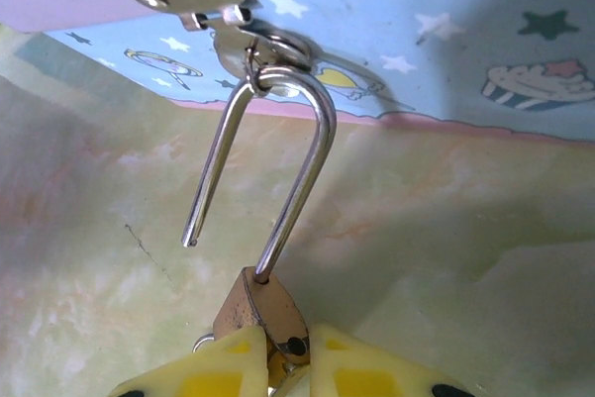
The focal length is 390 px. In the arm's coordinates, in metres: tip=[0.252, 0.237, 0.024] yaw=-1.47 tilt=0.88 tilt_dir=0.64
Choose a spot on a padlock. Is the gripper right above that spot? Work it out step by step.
Padlock: pixel (255, 308)
Spot straight below the gripper: (288, 346)
Gap right in the image ≈ -0.008 m
Gap up in the image ≈ 0.009 m
Image right, in the arm's axes = (cos(yaw), sin(yaw)) = (cos(-1.47), sin(-1.47)) = (0.101, -0.995)
Image up, in the arm's axes = (-sin(yaw), cos(yaw)) = (0.995, 0.101)
Move = gap right · image right + gap up · image up = -0.008 · (0.101, -0.995) + 0.009 · (0.995, 0.101) = (0.008, 0.009) m
Goal = tip + move = (0.252, 0.237) + (0.008, 0.009) = (0.260, 0.246) m
Length of the move = √(0.008² + 0.009²) = 0.012 m
Lined up (within 0.02 m)? 0.012 < 0.02, so yes
